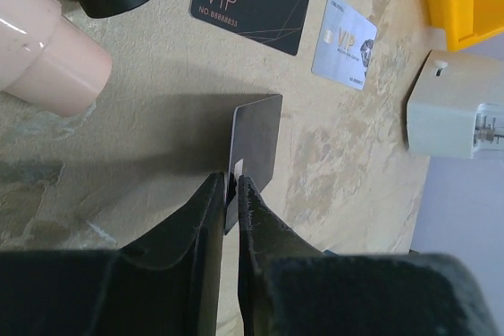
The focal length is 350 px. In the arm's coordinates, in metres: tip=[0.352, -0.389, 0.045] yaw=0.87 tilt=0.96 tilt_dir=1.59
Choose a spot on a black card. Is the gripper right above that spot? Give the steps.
Black card: at (257, 141)
Where the gripper would land: (186, 164)
Gap right in the picture ~ 0.028 m
Gap up in the picture ~ 0.009 m
Picture right, in the arm's axes = (cos(yaw), sin(yaw)) = (cos(0.87), sin(0.87)) = (0.645, 0.764)
Picture up, in the arm's axes = (-sin(yaw), cos(yaw)) = (-0.764, 0.645)
Move = gap right * picture right + gap up * picture up = 0.028 * (0.645, 0.764) + 0.009 * (-0.764, 0.645) = (0.011, 0.027) m
Goal = tip + move = (0.352, -0.389) + (0.011, 0.027) = (0.363, -0.362) m
Distance to move = sqrt(0.011**2 + 0.027**2) = 0.029 m
Lined up (within 0.02 m)? 0.029 >= 0.02, so no
